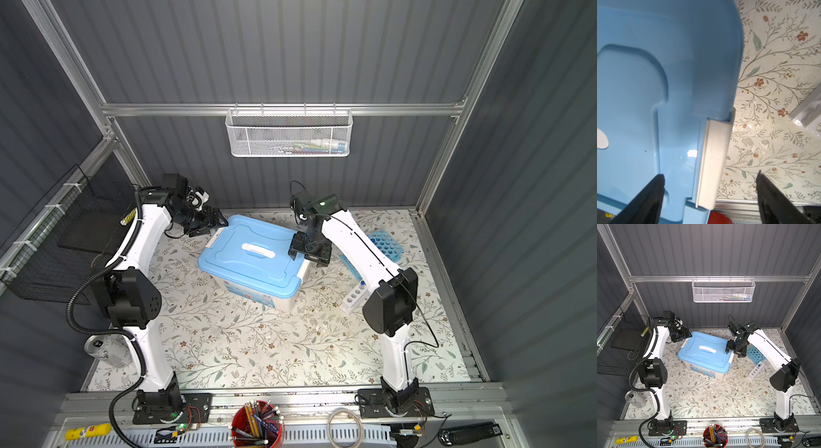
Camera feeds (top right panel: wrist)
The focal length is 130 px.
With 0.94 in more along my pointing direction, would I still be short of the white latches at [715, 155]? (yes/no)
No
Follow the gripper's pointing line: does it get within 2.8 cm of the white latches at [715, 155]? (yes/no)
Yes
